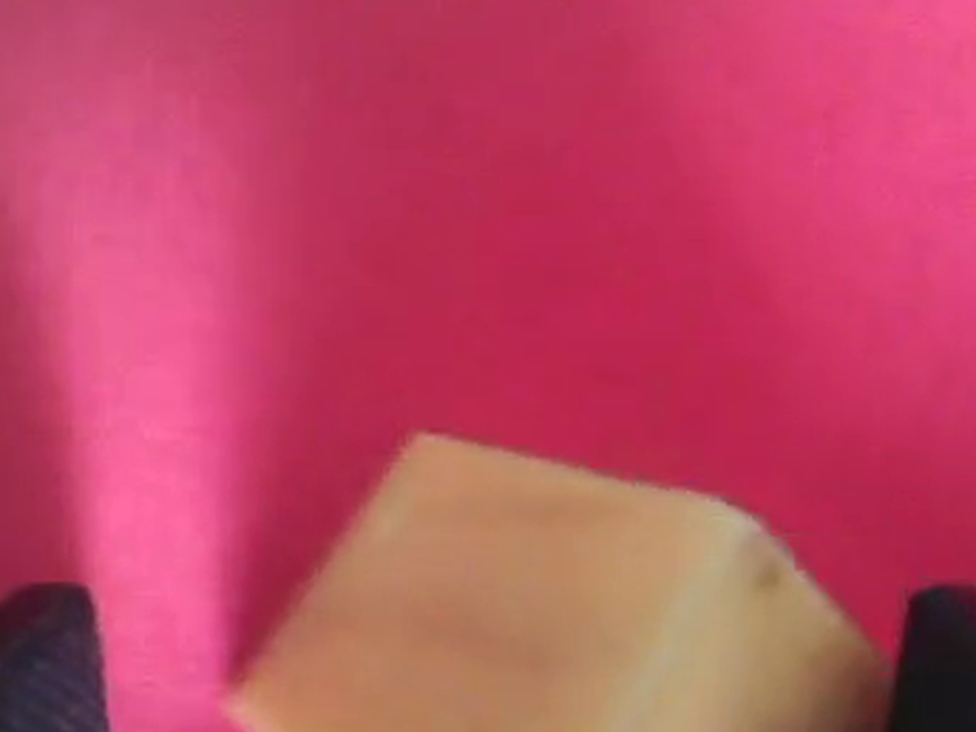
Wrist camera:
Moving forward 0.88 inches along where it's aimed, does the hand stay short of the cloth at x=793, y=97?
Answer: yes
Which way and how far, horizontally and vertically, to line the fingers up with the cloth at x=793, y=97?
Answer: 1.2 inches to the right / 1.6 inches up
